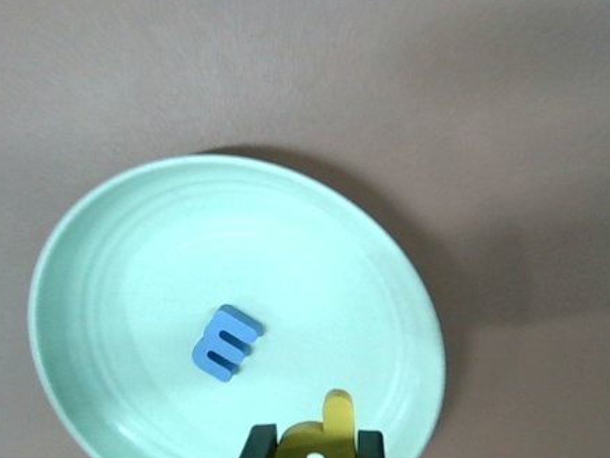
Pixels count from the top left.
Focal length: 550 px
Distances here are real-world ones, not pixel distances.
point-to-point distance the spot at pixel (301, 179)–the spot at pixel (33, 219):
14.9 centimetres
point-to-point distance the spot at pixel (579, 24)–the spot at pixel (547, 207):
7.4 centimetres
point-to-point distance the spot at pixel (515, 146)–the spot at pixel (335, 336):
12.1 centimetres
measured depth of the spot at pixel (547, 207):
23.4 centimetres
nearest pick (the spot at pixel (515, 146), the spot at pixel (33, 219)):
The spot at pixel (515, 146)
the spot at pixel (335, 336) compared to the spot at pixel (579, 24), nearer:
The spot at pixel (579, 24)
